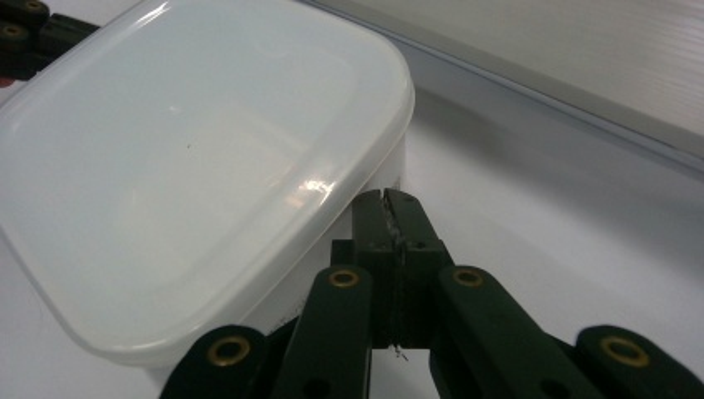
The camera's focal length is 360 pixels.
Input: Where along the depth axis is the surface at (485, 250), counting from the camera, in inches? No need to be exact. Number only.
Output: 5
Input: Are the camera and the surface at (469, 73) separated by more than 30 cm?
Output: no
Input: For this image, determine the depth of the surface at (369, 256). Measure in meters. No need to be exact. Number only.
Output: 0.08
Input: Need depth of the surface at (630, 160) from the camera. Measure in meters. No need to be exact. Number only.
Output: 0.14
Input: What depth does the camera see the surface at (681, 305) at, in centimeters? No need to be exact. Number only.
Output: 12
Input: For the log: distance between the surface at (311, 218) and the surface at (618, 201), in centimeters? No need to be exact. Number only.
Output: 12
